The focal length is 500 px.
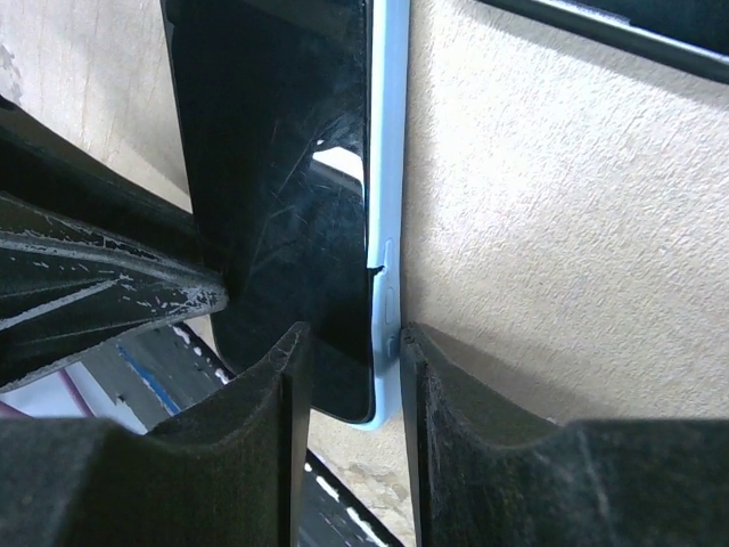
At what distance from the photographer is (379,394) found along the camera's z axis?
6.03 inches

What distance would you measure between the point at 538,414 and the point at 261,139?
0.107m

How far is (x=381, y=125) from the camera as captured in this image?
0.119 m

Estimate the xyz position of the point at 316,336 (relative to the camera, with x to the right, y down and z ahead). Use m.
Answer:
(-0.015, 0.020, 0.156)

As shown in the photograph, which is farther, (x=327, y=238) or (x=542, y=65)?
(x=327, y=238)

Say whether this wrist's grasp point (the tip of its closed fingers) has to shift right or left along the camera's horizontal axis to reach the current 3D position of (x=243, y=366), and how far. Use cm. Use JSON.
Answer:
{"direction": "left", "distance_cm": 4.4}

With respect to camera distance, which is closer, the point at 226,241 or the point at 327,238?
the point at 327,238

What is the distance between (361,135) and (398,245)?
32 mm

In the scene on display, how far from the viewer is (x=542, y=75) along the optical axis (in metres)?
0.103

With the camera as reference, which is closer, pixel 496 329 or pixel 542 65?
pixel 542 65

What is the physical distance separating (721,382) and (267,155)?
12.2 cm

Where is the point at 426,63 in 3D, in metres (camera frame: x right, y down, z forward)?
(0.015, -0.050, 0.119)

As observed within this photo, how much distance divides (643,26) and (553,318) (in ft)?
0.211

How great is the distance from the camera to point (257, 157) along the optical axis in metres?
0.144

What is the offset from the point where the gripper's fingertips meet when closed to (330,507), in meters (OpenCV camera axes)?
(-0.012, 0.084, 0.063)

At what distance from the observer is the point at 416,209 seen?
5.32 inches

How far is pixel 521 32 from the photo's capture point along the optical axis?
10.3cm

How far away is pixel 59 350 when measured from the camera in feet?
0.496

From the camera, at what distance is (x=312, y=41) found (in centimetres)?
11.9

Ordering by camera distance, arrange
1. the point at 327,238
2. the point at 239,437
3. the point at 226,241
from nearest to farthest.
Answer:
1. the point at 239,437
2. the point at 327,238
3. the point at 226,241

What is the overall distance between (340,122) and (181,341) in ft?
0.570

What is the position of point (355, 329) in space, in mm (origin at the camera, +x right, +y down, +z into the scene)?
(-3, 16, 144)

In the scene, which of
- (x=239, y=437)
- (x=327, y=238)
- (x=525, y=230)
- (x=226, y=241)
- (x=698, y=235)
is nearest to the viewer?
(x=239, y=437)

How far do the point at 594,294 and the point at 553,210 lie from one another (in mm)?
21

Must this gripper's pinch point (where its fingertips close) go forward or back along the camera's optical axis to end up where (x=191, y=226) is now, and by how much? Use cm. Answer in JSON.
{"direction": "forward", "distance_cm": 2.5}

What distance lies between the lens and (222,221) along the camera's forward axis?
0.165 metres

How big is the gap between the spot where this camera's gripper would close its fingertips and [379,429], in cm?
4.9
